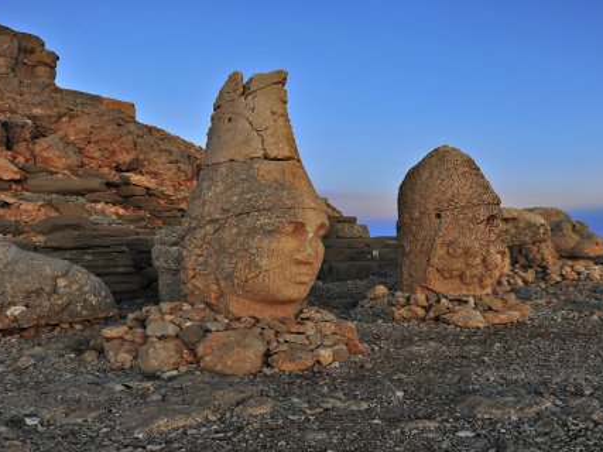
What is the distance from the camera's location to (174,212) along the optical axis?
47.8ft

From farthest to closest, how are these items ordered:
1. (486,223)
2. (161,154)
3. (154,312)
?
1. (161,154)
2. (486,223)
3. (154,312)

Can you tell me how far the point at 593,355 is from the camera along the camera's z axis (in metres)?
6.14

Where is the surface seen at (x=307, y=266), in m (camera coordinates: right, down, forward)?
(0.07, 0.44, 6.37)

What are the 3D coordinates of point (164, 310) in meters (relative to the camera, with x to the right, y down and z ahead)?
(-1.48, 0.91, 6.48)

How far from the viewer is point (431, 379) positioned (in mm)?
5259

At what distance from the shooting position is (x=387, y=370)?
18.5 feet

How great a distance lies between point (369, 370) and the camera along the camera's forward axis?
566 centimetres

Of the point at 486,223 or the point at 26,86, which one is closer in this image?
the point at 486,223

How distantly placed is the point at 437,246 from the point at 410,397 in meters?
4.02

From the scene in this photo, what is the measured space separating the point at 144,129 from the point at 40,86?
135 inches

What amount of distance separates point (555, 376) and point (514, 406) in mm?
1190

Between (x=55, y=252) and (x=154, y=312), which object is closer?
(x=154, y=312)

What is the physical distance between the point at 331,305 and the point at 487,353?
156 inches

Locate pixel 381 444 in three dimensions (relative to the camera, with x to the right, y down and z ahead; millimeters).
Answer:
(521, 1408, 3754)

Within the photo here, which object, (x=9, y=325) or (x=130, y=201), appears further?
(x=130, y=201)

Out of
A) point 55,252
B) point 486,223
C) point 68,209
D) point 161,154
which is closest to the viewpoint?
point 486,223

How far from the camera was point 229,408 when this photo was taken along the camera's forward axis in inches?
174

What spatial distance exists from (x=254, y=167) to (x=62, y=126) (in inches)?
519

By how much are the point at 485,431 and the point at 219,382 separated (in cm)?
235

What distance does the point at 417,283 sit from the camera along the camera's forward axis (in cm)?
865

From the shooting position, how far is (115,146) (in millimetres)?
17879

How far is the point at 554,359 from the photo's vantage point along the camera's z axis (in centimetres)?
596
